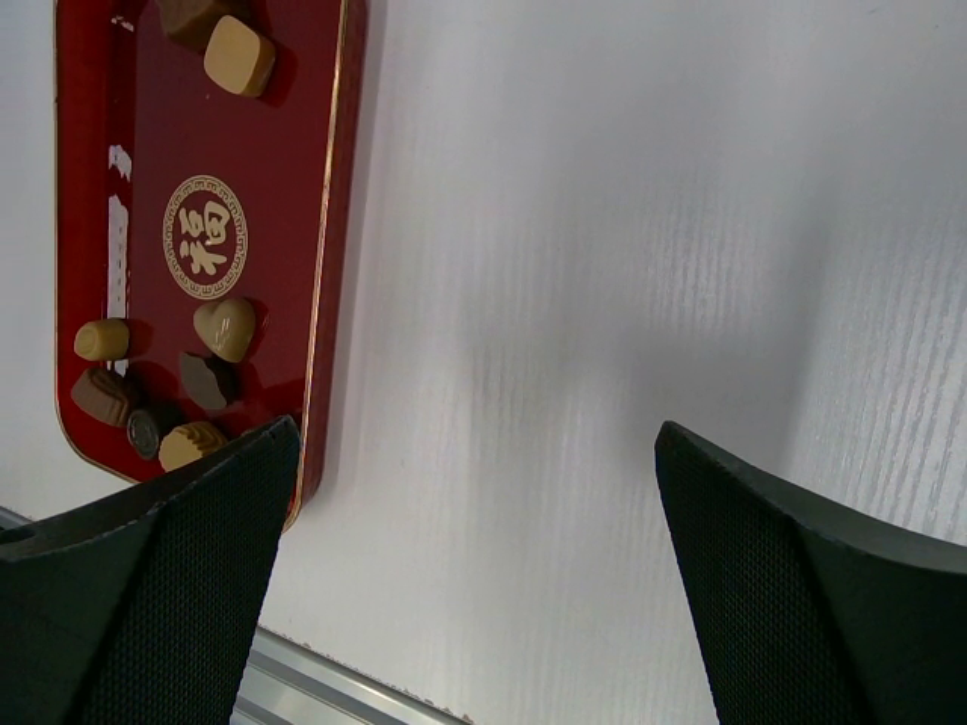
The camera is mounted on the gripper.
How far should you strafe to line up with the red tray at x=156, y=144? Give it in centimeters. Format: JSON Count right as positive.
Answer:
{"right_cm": -15.1}
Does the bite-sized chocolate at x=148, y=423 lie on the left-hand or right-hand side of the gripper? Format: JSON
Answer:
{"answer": "left"}
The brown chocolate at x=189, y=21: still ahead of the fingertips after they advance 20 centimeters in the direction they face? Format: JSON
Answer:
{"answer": false}
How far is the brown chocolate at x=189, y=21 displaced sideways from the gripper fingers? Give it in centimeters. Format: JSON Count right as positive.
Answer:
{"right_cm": -11.7}
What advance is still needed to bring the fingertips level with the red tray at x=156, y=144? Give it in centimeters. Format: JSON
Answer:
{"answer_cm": 16.9}
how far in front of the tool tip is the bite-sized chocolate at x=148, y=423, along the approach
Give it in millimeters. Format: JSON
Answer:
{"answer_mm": 70}
